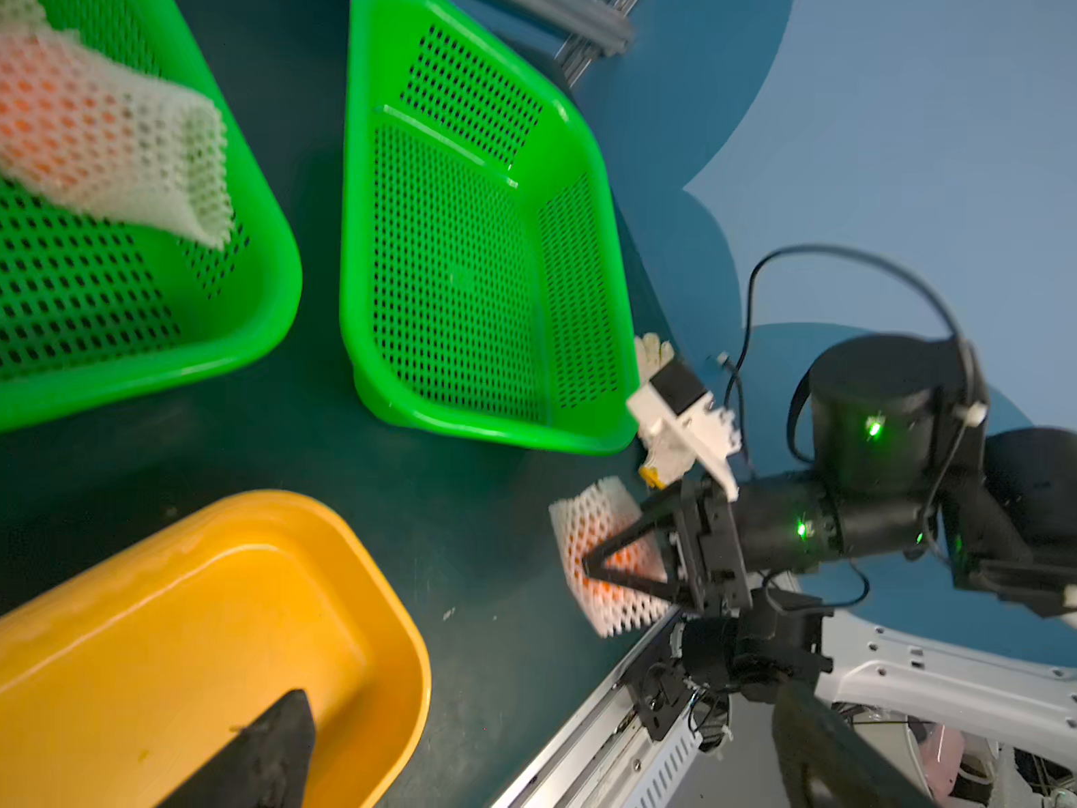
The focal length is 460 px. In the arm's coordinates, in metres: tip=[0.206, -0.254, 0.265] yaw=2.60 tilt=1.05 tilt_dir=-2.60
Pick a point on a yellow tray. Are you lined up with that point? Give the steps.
Yellow tray: at (86, 701)
Spot straight below the gripper: (279, 654)
Offset right in the picture: about -0.082 m
Offset up in the picture: about -0.018 m
Picture right, in the arm's axes = (cos(yaw), sin(yaw)) = (cos(2.60), sin(2.60)) = (-0.857, 0.516)
Picture up, in the arm's axes = (-sin(yaw), cos(yaw)) = (-0.516, -0.857)
Move = offset right * picture right + offset up * picture up = -0.082 * (-0.857, 0.516) + (-0.018) * (-0.516, -0.857) = (0.080, -0.027) m
Target = tip + move = (0.206, -0.254) + (0.080, -0.027) = (0.286, -0.281) m
Length of the move = sqrt(0.080^2 + (-0.027)^2) = 0.084 m
Lined up (within 0.02 m)? 0.084 >= 0.02, so no
